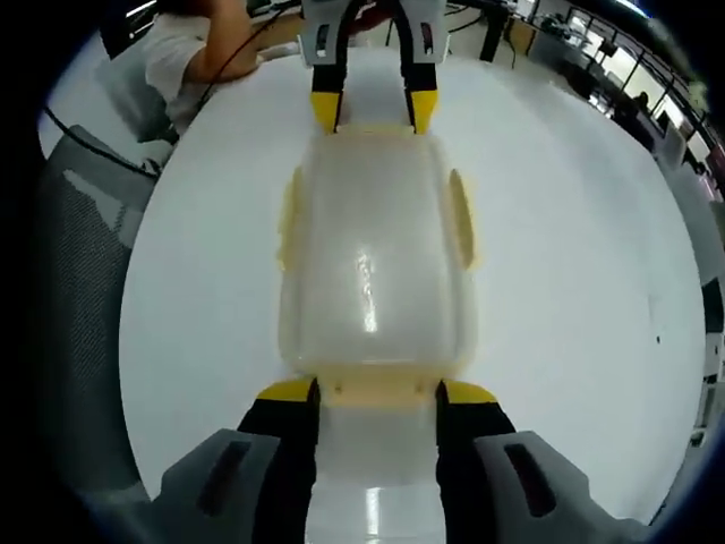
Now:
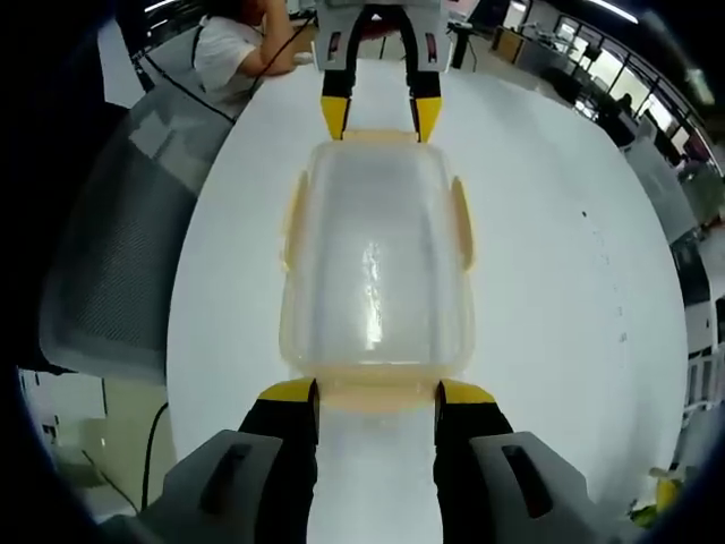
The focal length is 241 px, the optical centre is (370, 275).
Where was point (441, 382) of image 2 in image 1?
on the gripper
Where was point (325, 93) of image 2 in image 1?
moved
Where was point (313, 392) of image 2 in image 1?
on the gripper
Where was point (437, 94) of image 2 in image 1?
moved
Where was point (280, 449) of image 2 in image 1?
on the gripper
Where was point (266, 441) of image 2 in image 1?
on the gripper
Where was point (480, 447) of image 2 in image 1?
on the gripper
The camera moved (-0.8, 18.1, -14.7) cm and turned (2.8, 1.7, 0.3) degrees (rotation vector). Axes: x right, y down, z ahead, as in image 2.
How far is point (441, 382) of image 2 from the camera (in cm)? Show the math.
In image 1: it moves with the camera, so can't triangulate
Depth ~ 10.2 cm
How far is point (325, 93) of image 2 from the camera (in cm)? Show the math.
In image 1: it moved, so can't triangulate
Depth ~ 14.1 cm
